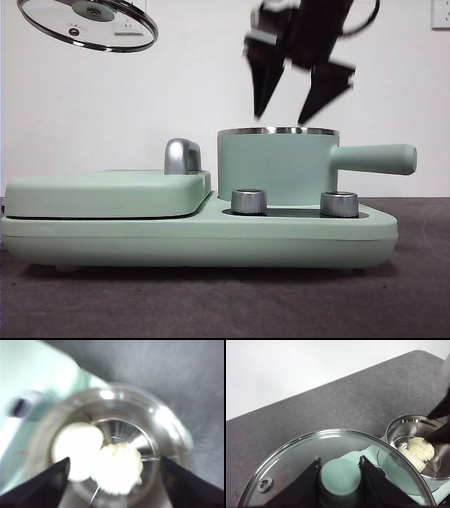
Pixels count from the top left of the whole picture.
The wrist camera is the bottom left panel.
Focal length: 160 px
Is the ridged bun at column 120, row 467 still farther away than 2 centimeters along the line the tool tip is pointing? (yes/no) yes
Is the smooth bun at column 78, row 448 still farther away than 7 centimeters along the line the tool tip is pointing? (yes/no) no
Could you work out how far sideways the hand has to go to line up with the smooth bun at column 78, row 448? 3.7 centimeters left
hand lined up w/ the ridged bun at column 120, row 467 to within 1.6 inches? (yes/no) yes
